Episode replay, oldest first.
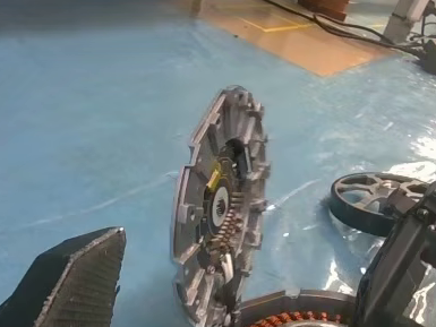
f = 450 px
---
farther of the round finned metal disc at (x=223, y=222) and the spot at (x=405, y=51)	The spot at (x=405, y=51)
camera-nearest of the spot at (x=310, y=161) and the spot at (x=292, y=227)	The spot at (x=292, y=227)
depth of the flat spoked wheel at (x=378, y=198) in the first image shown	302 mm
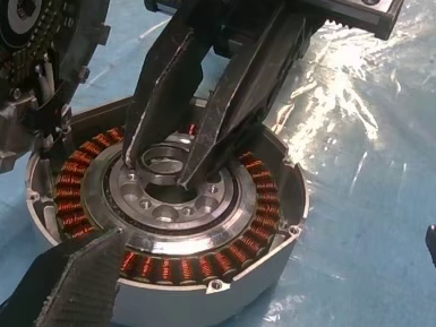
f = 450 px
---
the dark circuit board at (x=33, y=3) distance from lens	120 mm
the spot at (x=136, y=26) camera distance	287 mm
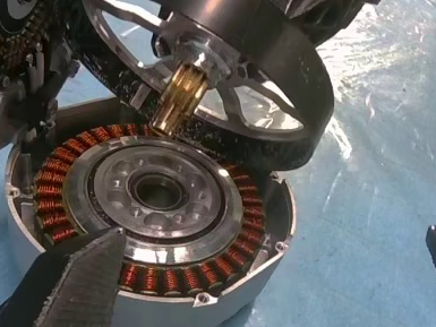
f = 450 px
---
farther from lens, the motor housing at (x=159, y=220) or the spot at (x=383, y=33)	The spot at (x=383, y=33)
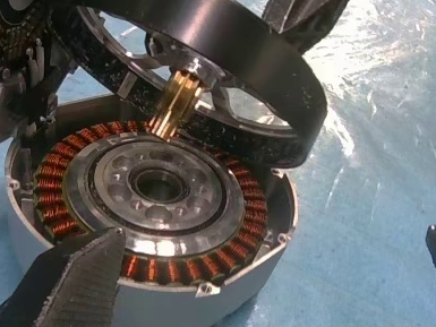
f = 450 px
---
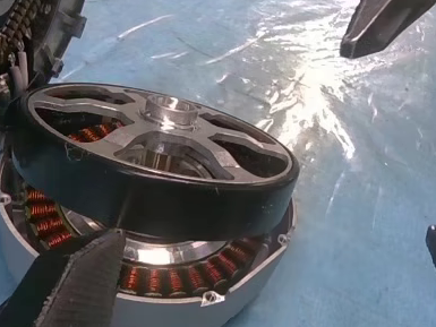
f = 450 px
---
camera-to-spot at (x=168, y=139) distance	138 mm
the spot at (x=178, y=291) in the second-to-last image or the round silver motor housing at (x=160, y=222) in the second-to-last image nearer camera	The spot at (x=178, y=291) in the second-to-last image
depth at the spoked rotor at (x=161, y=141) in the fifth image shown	137 mm
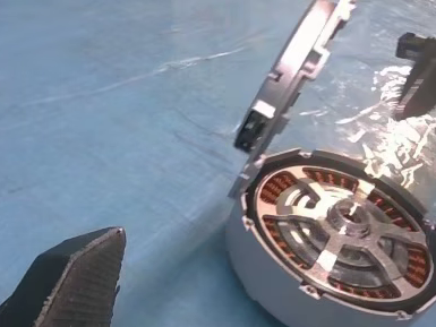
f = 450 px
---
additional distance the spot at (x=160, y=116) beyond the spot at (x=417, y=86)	57 mm
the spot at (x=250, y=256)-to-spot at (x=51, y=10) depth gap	168 mm
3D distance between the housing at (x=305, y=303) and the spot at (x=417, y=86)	114 mm
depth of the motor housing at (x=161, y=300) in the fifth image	103 mm
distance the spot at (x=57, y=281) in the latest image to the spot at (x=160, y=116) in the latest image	192 mm
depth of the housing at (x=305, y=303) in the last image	146 mm
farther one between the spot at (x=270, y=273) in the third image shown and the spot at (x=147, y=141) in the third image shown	The spot at (x=147, y=141) in the third image shown
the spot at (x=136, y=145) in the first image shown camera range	316 mm
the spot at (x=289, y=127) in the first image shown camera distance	412 mm
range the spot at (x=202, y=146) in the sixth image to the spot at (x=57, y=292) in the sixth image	180 mm
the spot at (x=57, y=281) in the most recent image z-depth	70 mm
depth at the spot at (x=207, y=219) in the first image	159 mm
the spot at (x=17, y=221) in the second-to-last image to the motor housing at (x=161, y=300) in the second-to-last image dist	45 mm
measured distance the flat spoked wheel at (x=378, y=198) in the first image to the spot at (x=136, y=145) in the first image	171 mm
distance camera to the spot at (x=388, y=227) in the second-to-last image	197 mm
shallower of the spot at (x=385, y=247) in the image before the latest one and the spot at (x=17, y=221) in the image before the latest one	The spot at (x=17, y=221) in the image before the latest one
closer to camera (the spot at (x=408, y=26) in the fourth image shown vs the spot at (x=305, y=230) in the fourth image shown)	The spot at (x=305, y=230) in the fourth image shown
